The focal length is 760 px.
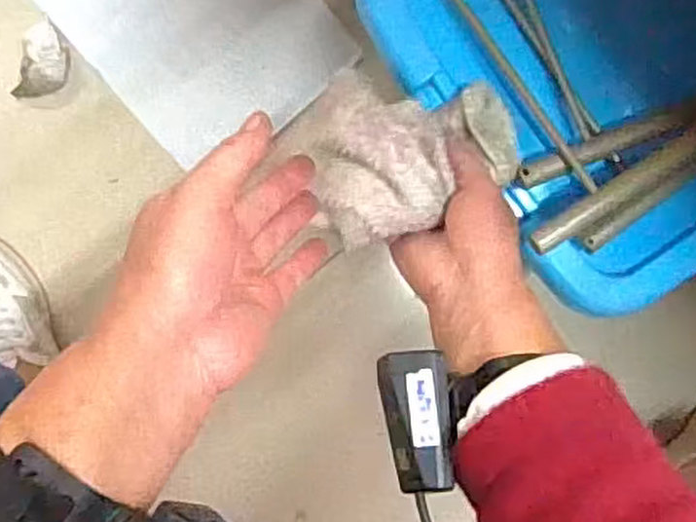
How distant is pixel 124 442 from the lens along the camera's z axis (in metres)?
0.27

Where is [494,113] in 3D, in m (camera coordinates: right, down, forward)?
(0.093, -0.094, 0.484)

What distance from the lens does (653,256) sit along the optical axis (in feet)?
1.68

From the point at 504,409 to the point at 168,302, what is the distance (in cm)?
17.1

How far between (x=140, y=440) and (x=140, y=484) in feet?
0.06

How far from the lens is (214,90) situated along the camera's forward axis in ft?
2.44

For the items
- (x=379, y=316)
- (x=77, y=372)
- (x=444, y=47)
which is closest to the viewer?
(x=77, y=372)

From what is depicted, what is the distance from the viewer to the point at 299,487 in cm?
74.4

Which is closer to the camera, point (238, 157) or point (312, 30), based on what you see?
point (238, 157)

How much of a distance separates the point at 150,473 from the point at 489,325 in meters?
0.20

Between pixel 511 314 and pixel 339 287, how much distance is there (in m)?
0.35

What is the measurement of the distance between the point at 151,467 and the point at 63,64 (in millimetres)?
541

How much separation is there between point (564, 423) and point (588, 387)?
25 millimetres

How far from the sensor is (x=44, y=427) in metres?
0.26

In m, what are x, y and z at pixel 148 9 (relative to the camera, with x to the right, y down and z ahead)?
(-0.190, -0.240, 0.730)

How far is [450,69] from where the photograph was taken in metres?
0.50

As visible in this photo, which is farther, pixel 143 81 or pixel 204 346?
pixel 143 81

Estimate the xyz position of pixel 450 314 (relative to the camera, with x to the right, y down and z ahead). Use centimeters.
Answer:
(5.6, 2.9, 41.8)

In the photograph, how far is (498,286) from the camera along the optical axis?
411 mm

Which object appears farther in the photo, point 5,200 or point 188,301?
point 5,200

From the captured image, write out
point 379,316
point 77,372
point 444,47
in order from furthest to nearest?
point 379,316 → point 444,47 → point 77,372

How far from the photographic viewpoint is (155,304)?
0.910 ft

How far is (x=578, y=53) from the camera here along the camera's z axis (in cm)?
52.8
